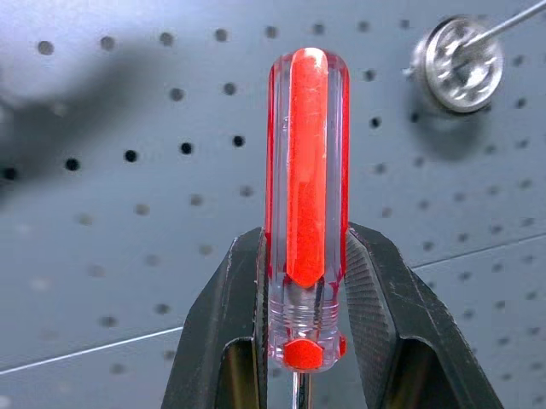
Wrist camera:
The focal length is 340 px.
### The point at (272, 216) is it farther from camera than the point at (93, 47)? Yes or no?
no

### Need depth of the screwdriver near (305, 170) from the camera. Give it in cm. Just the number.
8.9

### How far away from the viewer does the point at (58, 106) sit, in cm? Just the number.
16.5

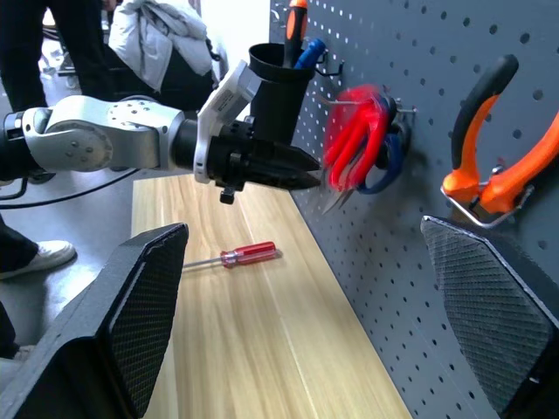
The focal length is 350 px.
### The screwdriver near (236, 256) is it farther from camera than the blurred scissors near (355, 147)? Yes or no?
yes

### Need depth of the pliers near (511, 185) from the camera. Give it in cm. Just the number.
19.1

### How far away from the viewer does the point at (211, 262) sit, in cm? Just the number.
51.9

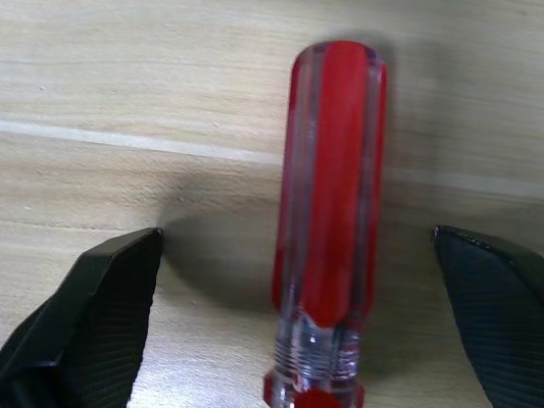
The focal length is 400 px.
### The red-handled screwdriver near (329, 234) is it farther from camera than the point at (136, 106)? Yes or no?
no

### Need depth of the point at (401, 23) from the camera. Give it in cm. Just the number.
10.7

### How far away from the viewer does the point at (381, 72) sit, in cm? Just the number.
9.4

